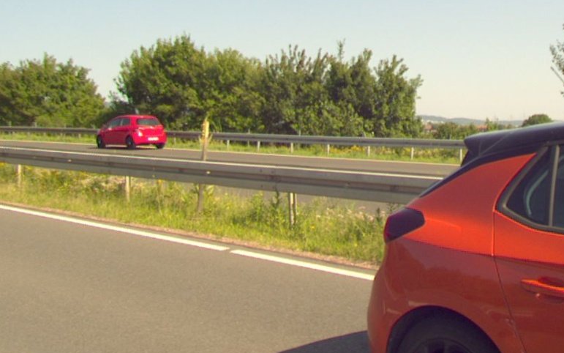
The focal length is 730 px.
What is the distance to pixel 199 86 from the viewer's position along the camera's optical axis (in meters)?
40.6

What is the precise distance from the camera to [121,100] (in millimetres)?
44997

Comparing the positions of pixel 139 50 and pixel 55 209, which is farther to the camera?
pixel 139 50

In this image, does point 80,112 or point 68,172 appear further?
point 80,112

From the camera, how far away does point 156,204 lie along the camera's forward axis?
11742 mm

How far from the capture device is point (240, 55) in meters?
40.7

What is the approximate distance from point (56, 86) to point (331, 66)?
27.1m

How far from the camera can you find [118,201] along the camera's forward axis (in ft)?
42.8

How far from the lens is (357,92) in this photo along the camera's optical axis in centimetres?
3507

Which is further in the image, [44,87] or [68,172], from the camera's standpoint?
[44,87]

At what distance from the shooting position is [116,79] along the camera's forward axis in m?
46.1

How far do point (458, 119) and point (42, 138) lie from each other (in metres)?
44.0

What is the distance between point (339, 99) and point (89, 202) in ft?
74.6

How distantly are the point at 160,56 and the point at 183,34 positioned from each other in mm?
1751

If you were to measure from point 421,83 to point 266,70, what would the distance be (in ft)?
25.3

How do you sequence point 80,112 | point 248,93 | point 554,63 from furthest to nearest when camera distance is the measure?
point 80,112 > point 248,93 > point 554,63

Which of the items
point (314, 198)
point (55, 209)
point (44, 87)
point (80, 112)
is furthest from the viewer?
point (44, 87)

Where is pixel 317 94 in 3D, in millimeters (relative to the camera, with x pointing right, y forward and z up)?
(1763, 35469, 3884)

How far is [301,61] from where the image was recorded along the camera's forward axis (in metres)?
36.3

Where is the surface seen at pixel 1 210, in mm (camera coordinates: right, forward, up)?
(-4285, 11948, -471)

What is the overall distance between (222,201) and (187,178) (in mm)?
1655

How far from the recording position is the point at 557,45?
25.4m

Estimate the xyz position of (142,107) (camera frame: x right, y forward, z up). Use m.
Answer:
(-7.82, 42.21, 3.89)
